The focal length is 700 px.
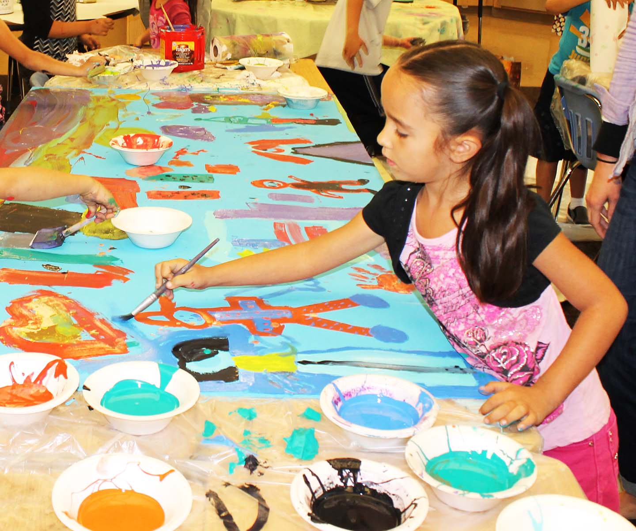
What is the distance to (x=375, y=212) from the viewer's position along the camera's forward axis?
146cm

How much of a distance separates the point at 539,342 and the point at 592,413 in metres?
0.18

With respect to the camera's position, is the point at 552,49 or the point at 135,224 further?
the point at 552,49

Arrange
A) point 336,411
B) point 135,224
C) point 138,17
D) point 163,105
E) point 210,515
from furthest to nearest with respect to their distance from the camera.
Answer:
point 138,17 → point 163,105 → point 135,224 → point 336,411 → point 210,515

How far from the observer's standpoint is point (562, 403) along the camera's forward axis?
1.33m

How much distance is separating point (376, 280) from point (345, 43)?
2.36 meters

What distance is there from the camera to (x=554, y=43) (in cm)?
813

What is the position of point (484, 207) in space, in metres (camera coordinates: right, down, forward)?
(0.30, -0.10, 1.25)

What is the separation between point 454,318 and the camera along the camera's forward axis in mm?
1365

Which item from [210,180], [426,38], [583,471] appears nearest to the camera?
[583,471]

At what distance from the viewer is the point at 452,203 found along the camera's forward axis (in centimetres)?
135

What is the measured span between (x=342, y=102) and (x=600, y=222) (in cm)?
235

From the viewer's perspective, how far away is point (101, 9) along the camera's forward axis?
15.2ft

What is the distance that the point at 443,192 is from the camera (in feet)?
4.46

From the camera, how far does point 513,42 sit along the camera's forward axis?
8.34m

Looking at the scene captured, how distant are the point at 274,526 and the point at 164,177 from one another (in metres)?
1.38

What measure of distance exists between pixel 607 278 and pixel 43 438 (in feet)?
3.06

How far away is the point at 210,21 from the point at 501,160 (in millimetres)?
3630

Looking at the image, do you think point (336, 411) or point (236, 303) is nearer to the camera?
point (336, 411)

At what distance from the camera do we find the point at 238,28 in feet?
14.6

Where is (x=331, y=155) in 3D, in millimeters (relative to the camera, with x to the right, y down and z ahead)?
(46, -359, 2297)

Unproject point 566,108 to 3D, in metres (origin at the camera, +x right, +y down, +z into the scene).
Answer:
(1.04, -0.65, 2.93)

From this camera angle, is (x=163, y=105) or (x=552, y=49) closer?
(x=163, y=105)
